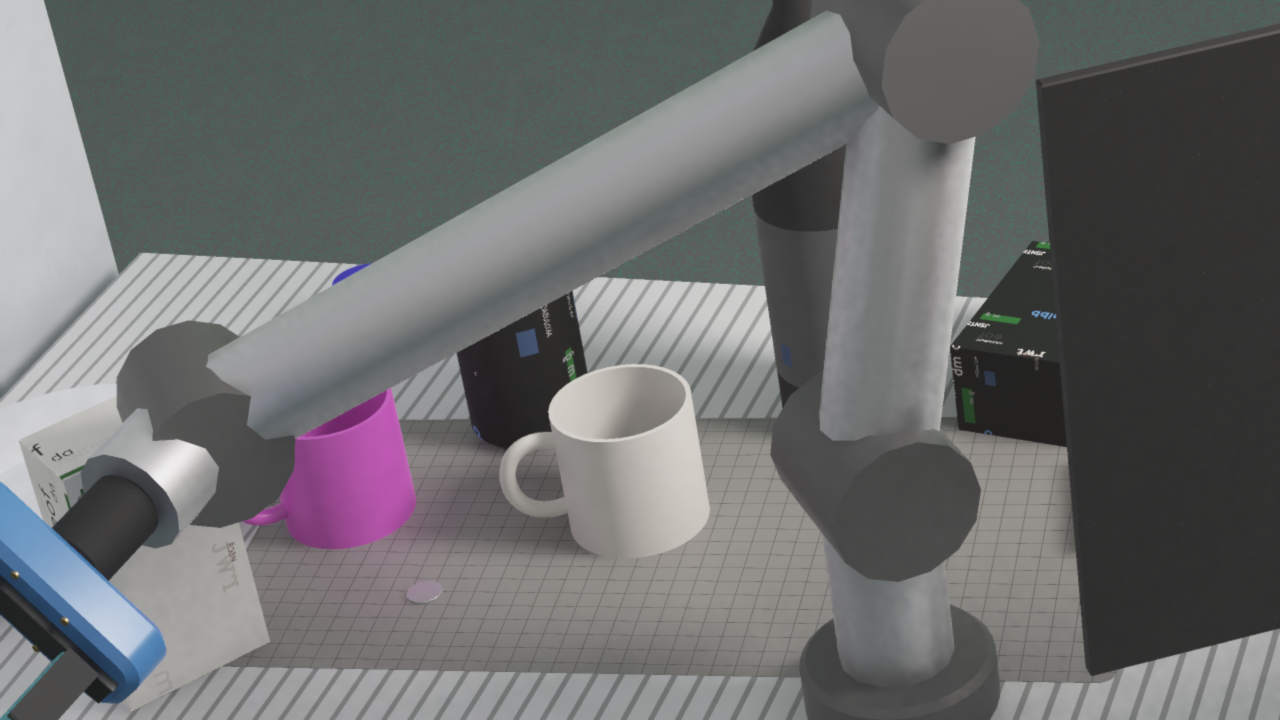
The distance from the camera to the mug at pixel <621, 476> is 5.7 ft.
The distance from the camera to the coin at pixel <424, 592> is 5.7 ft.
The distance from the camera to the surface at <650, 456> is 5.6 ft.
